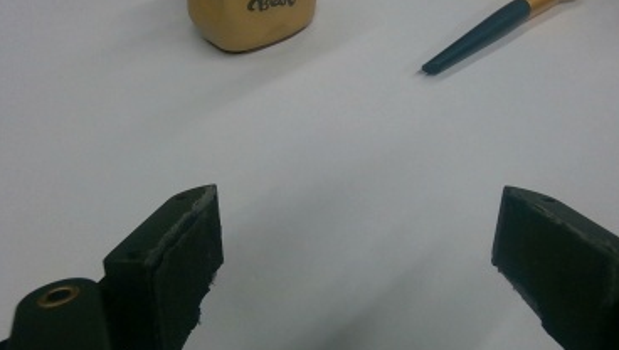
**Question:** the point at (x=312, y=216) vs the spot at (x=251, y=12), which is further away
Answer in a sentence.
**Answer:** Comparing how far the point at (x=312, y=216) and the spot at (x=251, y=12) are from the camera, the farther is the spot at (x=251, y=12).

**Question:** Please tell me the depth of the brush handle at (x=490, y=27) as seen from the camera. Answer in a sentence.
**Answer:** The z-distance from the camera to the brush handle at (x=490, y=27) is 240 mm.

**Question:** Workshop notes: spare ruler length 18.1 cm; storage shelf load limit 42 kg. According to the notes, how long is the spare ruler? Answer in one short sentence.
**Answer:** The spare ruler is 18.1 cm long.

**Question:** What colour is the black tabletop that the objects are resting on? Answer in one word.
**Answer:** White

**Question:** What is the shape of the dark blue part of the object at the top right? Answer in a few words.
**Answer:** Long, slim and tapered

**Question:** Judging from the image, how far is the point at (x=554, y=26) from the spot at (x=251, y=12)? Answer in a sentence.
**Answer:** The 3D distance between the point at (x=554, y=26) and the spot at (x=251, y=12) comes to 218 mm.

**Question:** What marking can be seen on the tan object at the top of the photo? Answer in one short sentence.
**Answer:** It has dark, cursive-style lettering on its side.

